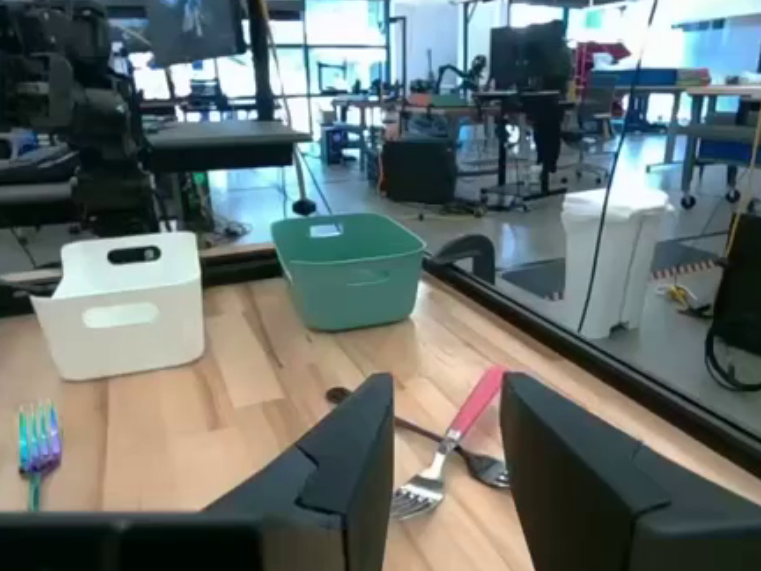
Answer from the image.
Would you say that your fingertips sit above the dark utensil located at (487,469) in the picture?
Yes.
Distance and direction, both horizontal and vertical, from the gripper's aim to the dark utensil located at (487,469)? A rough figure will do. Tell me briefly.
Just 0.05 m to the right and 0.18 m down.
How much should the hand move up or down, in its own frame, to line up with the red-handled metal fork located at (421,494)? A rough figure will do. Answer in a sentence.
The up/down offset of the red-handled metal fork located at (421,494) from the tool axis, in the end effector's frame, is 0.18 m down.
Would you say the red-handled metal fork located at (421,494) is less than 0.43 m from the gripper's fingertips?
yes
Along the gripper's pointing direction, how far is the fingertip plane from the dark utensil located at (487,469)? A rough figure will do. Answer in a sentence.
It's 0.21 m.
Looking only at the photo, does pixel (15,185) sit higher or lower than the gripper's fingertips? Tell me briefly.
Pixel (15,185) is higher in the photo.
